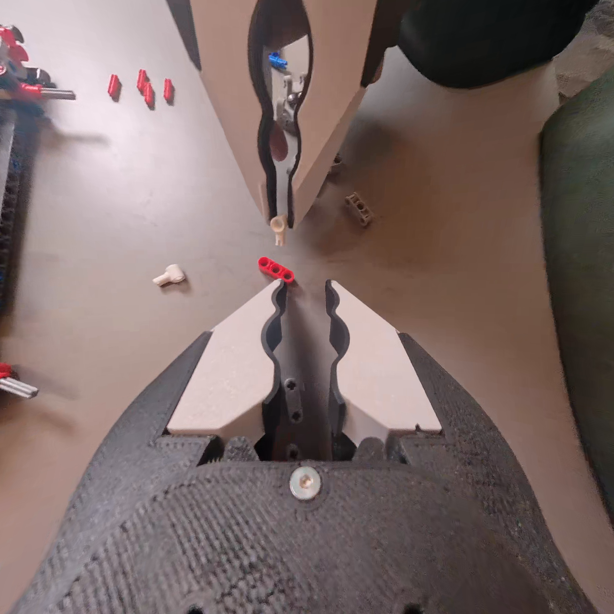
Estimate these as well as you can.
Input: How far from the spot at pixel <249, 410> is the spot at pixel <536, 134>? (in meters) Tell me briefly.
Output: They're about 0.30m apart.
Input: Tell me the distance from the camera to the spot at pixel <254, 539>. (in meters) Tell me briefly.
Output: About 0.04m.
Input: How far apart are the spot at pixel <324, 208> and the spot at pixel <601, 306> in real space, point to point? (in meters) Tell me briefly.
Output: Roughly 0.18m in a straight line.
